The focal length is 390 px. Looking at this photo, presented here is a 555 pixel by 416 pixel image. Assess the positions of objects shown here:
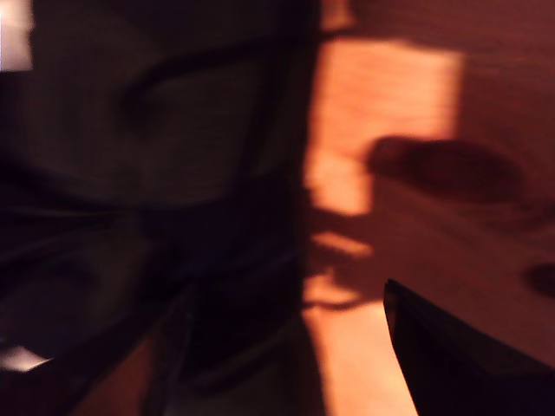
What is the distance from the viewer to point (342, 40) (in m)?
0.14

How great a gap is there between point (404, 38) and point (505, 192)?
0.187 feet

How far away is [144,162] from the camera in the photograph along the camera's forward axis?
170 millimetres

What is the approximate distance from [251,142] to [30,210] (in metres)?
0.12

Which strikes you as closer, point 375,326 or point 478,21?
point 478,21

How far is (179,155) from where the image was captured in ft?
0.54

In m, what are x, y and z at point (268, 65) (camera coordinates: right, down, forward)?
(-0.005, -0.054, 0.148)

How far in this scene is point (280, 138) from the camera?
0.524 feet

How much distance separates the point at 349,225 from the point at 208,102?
0.07 m

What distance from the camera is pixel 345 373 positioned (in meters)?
0.18

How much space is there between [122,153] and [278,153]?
0.07m

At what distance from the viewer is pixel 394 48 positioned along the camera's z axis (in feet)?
0.42

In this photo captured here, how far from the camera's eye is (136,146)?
0.555ft

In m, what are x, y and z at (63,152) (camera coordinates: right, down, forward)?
(-0.099, -0.025, 0.179)

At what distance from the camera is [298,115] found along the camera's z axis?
0.513 ft

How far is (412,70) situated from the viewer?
0.413 ft

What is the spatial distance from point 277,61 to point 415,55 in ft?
0.17

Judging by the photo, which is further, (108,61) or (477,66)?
(108,61)

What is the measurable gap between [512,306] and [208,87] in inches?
5.22

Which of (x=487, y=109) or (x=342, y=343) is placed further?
(x=342, y=343)

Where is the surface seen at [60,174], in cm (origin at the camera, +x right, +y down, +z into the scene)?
(-10.2, -1.5, 18.2)
